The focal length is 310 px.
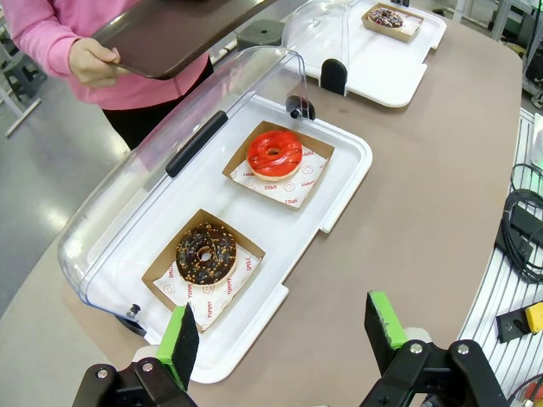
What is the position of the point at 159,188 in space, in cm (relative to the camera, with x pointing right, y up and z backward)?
(-11.8, 1.6, -31.8)

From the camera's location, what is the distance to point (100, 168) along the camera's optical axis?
1804 millimetres

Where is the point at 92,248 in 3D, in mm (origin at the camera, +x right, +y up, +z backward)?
(-190, -47, -293)

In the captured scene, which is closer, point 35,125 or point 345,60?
point 345,60

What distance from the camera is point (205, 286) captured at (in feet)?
1.384

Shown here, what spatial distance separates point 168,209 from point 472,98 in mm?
678

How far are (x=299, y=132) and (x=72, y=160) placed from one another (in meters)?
1.982

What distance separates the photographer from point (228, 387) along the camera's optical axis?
0.377 m

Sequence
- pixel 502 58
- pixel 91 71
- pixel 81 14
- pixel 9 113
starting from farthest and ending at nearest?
pixel 9 113, pixel 502 58, pixel 81 14, pixel 91 71

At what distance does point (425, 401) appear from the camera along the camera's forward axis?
1.375 feet

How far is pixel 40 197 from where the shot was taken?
5.786 feet

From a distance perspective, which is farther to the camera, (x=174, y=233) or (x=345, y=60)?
(x=345, y=60)

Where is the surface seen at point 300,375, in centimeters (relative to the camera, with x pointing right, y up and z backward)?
(4.0, -23.1, -37.7)

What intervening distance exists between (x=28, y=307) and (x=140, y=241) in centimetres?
157.9

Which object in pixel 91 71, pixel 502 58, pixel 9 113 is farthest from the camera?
pixel 9 113

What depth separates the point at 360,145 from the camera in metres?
0.511

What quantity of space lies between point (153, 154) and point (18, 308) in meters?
1.849

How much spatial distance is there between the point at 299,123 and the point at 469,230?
1.159 ft

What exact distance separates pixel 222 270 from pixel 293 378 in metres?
0.180

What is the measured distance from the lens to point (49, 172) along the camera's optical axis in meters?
1.857

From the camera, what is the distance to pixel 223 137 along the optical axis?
1.884 ft

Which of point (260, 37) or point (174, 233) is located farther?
point (260, 37)

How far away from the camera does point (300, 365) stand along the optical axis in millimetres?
385
